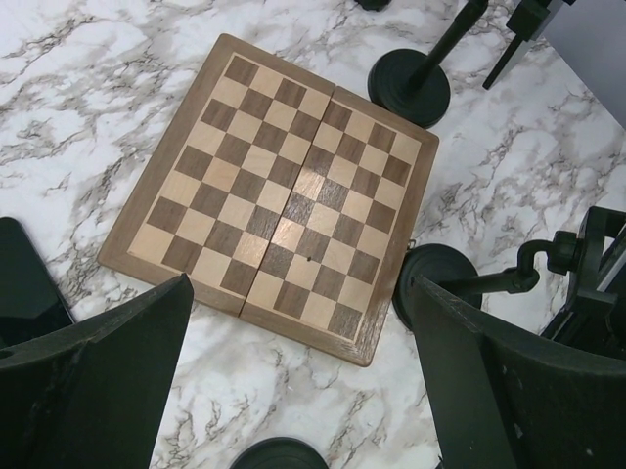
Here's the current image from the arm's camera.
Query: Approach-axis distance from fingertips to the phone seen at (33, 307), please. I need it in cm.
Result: Roughly 9.5 centimetres
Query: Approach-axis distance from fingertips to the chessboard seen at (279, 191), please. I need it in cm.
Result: Roughly 22.0 centimetres
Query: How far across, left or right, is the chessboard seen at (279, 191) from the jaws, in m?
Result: 0.032 metres to the left
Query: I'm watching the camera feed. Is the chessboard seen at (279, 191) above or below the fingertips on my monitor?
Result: Above
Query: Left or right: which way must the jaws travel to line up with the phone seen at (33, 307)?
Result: Left
